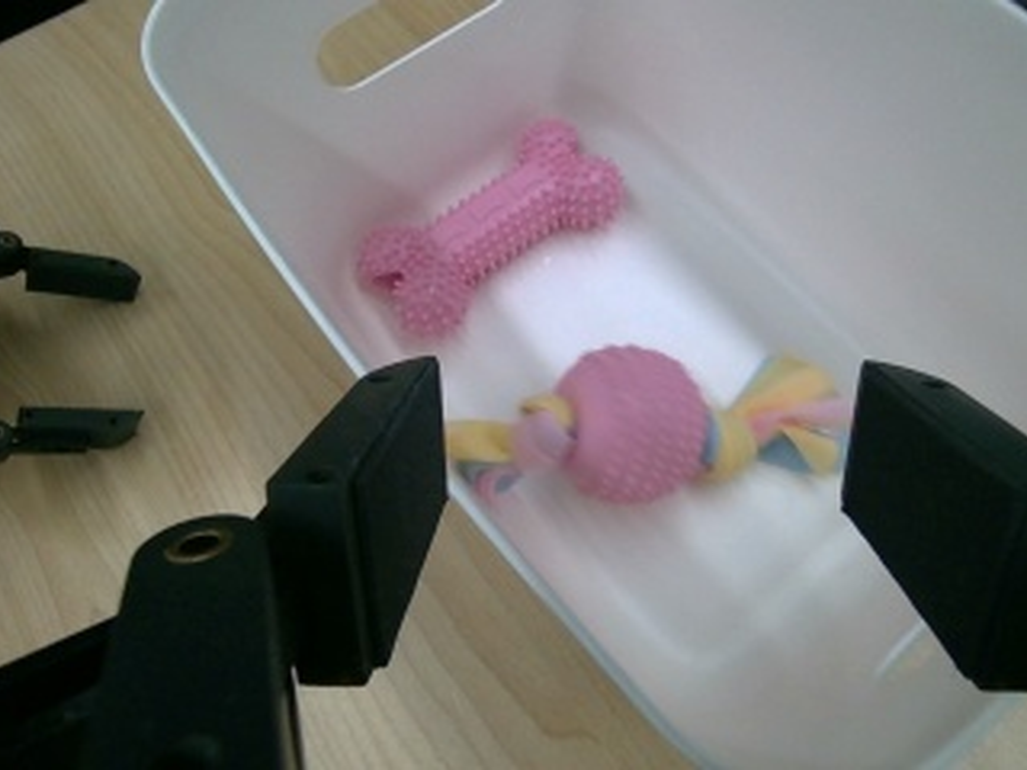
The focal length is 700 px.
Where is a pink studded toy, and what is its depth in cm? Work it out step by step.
Location: (560, 194)
Edges: (393, 295), (586, 158)
Span in the image = √((586 − 393)² + (295 − 158)²) = 237 px
True span ≈ 10.3 cm
Depth = focal length × true span ÷ span in the image = 700 × 10.3 ÷ 237 = 30.4 cm
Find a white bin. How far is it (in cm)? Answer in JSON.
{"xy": [922, 200], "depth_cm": 23.1}
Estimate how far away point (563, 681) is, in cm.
25.6
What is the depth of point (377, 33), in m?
0.378
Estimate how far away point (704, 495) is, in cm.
27.7
